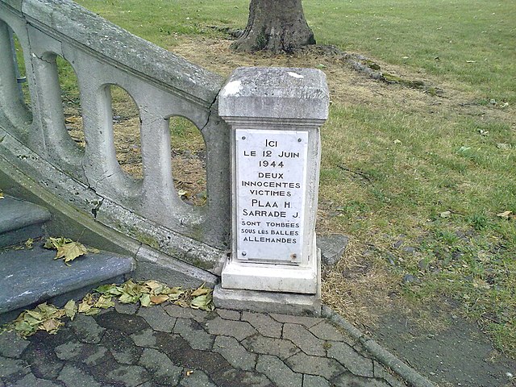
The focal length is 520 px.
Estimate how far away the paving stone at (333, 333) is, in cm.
297.1
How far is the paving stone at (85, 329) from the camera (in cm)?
289.5
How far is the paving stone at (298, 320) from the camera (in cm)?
306.4
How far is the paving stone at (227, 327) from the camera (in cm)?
297.5
